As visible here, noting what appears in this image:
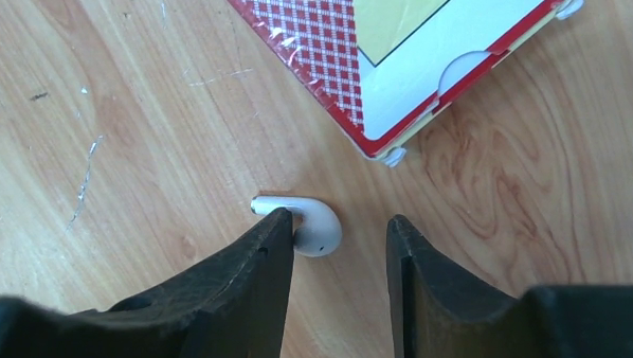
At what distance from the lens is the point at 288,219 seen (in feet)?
0.48

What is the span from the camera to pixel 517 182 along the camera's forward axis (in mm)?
137

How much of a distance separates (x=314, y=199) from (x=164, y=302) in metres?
0.08

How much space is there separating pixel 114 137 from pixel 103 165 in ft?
0.04

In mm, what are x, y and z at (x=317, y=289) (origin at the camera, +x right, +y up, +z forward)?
(1, -40, 165)

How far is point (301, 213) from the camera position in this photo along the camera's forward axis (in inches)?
6.08

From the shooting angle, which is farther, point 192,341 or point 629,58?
point 629,58

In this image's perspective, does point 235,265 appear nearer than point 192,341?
No

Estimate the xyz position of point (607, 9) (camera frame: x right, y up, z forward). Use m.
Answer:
(0.079, 0.046, 0.115)

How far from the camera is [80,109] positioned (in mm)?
159

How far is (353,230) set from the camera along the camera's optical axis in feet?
0.51

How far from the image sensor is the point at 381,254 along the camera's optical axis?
6.10 inches

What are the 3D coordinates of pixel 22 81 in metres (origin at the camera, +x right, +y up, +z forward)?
(-0.098, 0.033, 0.160)

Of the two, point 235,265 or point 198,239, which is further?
point 198,239

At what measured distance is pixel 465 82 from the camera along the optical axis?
111 millimetres

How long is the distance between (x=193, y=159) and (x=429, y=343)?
112 mm

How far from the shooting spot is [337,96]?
0.389 feet

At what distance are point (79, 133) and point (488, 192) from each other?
0.455ft

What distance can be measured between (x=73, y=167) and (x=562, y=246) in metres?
0.17

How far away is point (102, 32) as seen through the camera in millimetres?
148

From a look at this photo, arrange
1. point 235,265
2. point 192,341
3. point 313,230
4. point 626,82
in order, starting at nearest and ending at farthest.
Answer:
point 192,341
point 235,265
point 626,82
point 313,230

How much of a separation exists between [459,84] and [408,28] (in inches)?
0.75

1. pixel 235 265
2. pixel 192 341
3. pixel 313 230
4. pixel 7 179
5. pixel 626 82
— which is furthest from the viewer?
pixel 7 179
